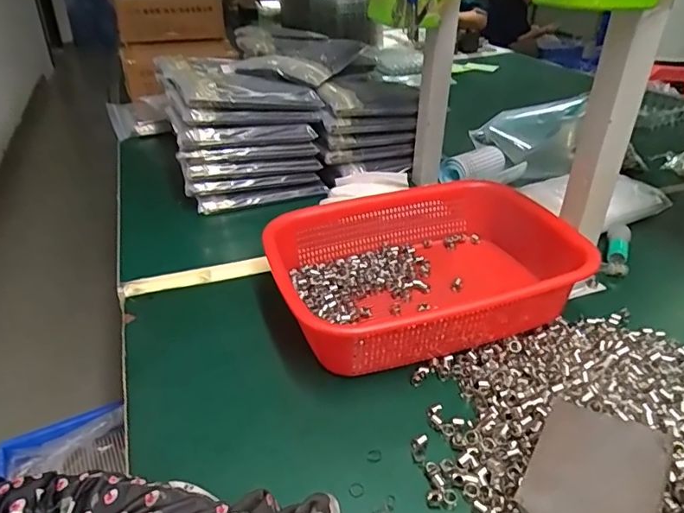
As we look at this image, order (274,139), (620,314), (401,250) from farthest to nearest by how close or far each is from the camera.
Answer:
1. (274,139)
2. (401,250)
3. (620,314)

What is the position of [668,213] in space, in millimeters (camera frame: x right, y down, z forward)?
(445, -58, 706)

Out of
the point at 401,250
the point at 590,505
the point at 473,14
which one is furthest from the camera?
the point at 473,14

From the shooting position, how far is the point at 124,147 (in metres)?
1.035

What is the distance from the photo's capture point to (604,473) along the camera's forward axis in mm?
302

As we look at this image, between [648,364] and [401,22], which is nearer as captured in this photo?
[648,364]

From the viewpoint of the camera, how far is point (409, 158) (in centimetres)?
79.7

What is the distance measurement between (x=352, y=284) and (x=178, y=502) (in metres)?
0.292

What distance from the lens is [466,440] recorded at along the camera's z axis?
0.381 meters

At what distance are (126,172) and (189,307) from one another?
61.8cm

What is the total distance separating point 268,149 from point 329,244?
22.2 cm

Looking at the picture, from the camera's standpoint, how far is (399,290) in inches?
20.60

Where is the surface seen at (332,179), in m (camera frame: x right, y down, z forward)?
(-0.015, -0.117, 0.771)

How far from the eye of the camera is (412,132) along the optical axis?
77.3cm

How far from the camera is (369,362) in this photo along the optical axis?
0.432 m

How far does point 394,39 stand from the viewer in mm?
2000

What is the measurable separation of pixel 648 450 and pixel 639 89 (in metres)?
0.295

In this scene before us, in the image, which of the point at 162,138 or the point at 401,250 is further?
the point at 162,138

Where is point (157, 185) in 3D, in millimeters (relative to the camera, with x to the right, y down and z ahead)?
(-375, -145, 1037)

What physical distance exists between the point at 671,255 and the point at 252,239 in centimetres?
56.6

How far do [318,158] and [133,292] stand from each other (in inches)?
13.02

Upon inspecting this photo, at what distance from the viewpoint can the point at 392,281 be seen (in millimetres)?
531

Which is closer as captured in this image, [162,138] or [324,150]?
[324,150]
